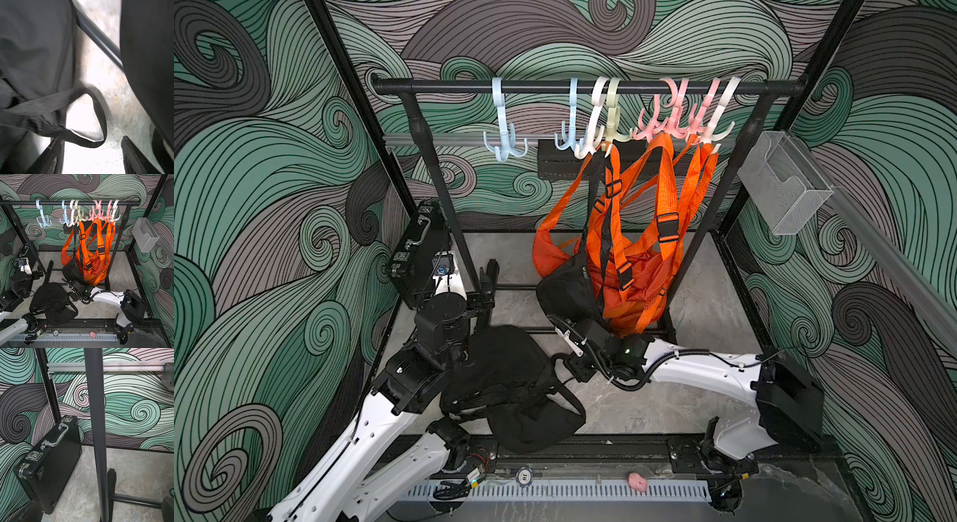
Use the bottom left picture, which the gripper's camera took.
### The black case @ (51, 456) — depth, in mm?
About 392 millimeters.

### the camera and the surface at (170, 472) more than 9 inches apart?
yes

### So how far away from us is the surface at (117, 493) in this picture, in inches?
The surface at (117, 493) sits about 18.8 inches away.

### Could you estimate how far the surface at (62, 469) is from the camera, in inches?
Roughly 18.9 inches from the viewpoint.

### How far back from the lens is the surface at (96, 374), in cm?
That's 13.9 centimeters.

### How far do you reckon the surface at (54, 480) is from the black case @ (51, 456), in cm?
Just about 9.2 centimeters.

